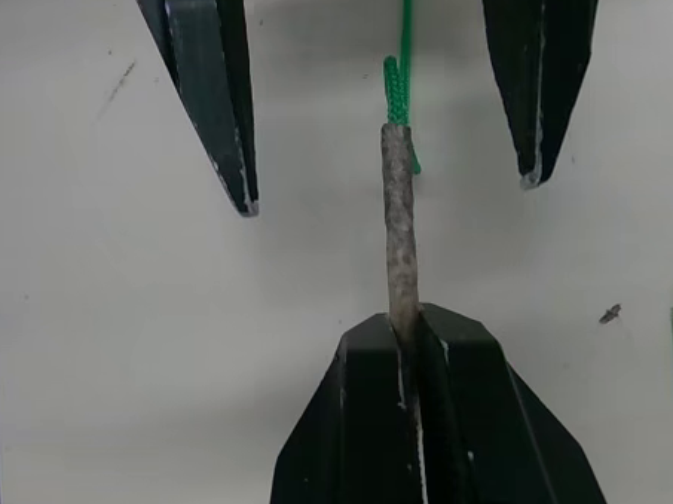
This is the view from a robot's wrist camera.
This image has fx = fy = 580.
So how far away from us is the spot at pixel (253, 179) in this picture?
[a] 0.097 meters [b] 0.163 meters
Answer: a
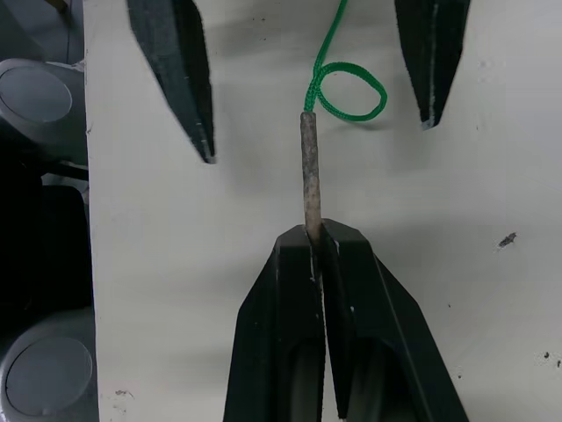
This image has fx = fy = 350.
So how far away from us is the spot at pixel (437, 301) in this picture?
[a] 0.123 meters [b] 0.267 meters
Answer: a
